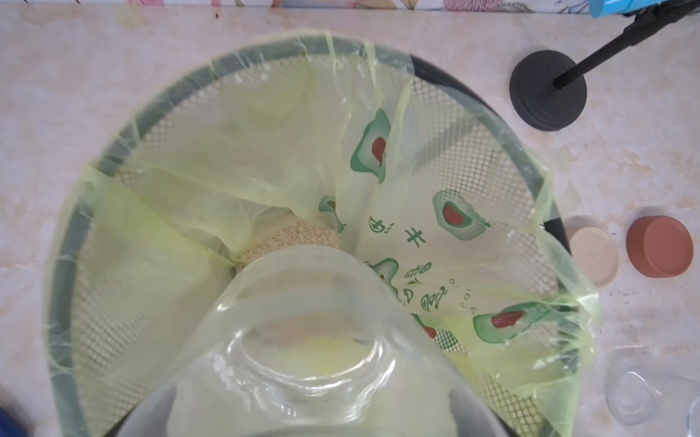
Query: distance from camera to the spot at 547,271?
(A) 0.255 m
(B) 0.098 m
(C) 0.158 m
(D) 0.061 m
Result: (C)
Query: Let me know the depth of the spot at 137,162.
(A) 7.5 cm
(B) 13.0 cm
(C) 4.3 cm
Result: (B)
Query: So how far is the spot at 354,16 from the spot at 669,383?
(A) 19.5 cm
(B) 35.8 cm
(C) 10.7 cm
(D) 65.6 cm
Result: (D)
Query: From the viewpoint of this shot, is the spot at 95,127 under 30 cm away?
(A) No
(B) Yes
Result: (A)
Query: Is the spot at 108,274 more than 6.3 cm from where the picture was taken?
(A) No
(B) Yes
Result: (B)
